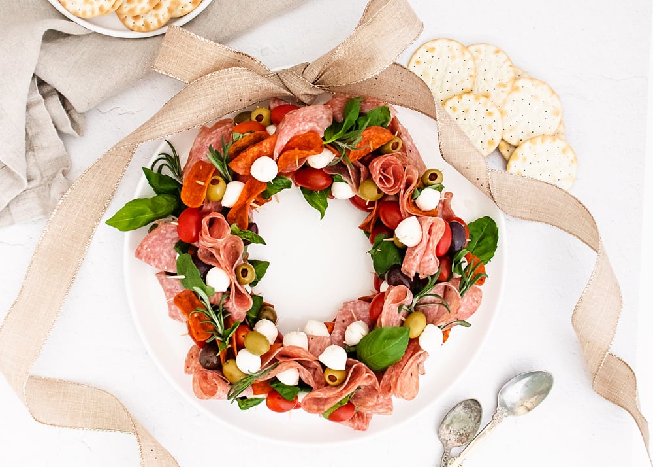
I'd like the distance from the camera to the rosemary sprig at pixel column 221, row 161. -> 751 mm.
What's the z-distance of the stack of crackers at pixel column 499, row 108 from the camera? -> 851 mm.
Please report the distance between the lens and the white round plate at pixel column 317, row 294. -> 822 mm.
what is distance of point column 457, row 152 to the camera -> 770 mm.
Give the 3D distance separating the round cracker at pixel column 545, row 161 and the stack of crackers at pixel column 499, row 108. -> 67 mm.
Please tell me the depth of the antipasto wreath as seen from the camera. -> 747 mm.
Camera distance of point column 559, row 401? -> 882 mm.
I'd like the distance from the camera to the round cracker at pixel column 545, row 161. -> 847 mm.
